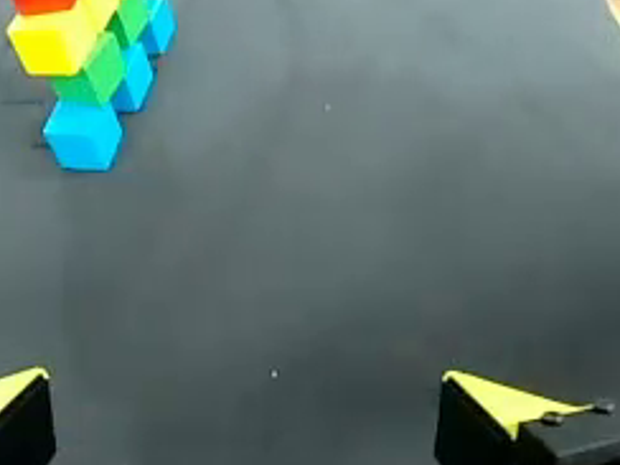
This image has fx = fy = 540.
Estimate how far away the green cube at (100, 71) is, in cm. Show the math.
Real size ~ 3.8 cm
Edges: (69, 101), (121, 52)
Size in pixels = sqrt((121 - 69)**2 + (101 - 52)**2) = 71 px
Depth = focal length * real size / size in pixels = 540 * 3.8 / 71 = 28.9 cm
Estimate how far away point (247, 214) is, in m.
0.27
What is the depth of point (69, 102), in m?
0.28
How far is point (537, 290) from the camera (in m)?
0.22
